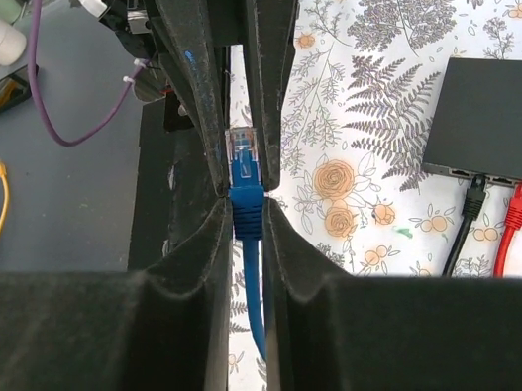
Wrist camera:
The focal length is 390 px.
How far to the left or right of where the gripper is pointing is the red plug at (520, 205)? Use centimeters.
In the left-right direction, the red plug at (520, 205) is displaced from the claw by 19.4 cm to the right.

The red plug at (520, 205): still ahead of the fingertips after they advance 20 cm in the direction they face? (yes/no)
no

